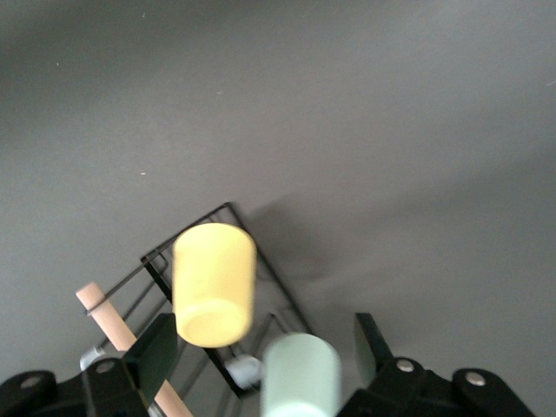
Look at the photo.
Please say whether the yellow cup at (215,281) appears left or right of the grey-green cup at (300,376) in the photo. Left
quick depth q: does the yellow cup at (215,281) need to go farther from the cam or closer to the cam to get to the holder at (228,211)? Farther
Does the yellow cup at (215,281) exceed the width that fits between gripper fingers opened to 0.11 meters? Nope
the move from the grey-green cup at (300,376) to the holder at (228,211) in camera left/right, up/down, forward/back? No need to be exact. 0.08 meters left, 0.14 meters up, 0.10 meters forward
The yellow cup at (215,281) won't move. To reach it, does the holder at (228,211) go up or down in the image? Down
